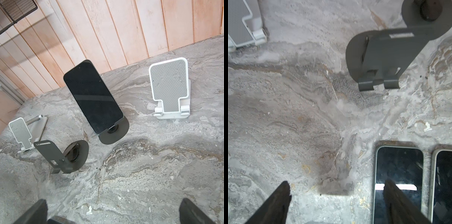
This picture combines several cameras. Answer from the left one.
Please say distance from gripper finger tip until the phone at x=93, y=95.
approx. 23.3 centimetres
